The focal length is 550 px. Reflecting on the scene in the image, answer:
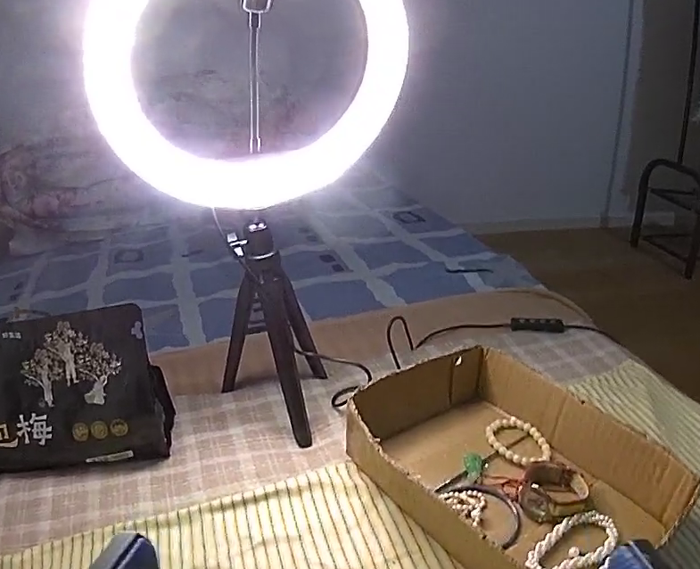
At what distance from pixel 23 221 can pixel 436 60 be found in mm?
1350

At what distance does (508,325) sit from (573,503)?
1.124 ft

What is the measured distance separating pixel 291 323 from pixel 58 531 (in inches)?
11.84

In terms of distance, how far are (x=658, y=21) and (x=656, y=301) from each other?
4.170 feet

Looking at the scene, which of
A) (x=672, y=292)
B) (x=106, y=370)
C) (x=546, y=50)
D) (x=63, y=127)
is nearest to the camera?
(x=106, y=370)

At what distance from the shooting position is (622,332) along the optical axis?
54.69 inches

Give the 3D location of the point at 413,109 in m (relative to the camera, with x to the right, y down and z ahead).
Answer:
(0.206, -0.600, 1.799)

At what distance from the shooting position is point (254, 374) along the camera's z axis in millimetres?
601

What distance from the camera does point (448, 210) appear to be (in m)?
1.994

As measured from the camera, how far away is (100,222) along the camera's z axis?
1.117 m

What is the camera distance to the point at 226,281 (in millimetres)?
889

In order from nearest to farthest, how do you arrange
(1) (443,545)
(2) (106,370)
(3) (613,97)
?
(1) (443,545) → (2) (106,370) → (3) (613,97)

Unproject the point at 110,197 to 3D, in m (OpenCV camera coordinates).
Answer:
(-0.516, -0.204, 1.108)

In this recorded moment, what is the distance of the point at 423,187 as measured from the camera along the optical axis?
1927 mm

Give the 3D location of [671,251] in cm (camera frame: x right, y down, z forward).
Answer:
(121.9, -17.5, 185.4)

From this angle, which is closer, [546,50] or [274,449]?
[274,449]

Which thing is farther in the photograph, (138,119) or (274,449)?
(274,449)

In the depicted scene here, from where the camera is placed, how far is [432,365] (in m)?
0.499

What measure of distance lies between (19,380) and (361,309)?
1.538ft

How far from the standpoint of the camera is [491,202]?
2.033m

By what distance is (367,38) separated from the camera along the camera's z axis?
16.95 inches

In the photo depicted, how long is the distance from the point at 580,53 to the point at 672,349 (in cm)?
120.9

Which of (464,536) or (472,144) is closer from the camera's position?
(464,536)
